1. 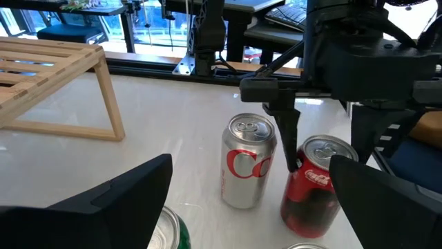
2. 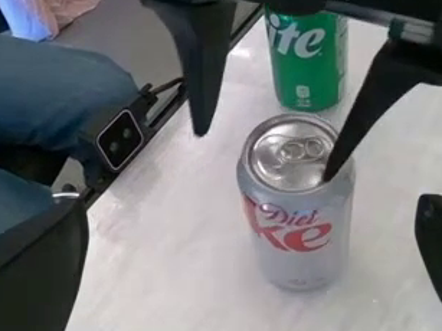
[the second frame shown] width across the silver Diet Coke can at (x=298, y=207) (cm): 6
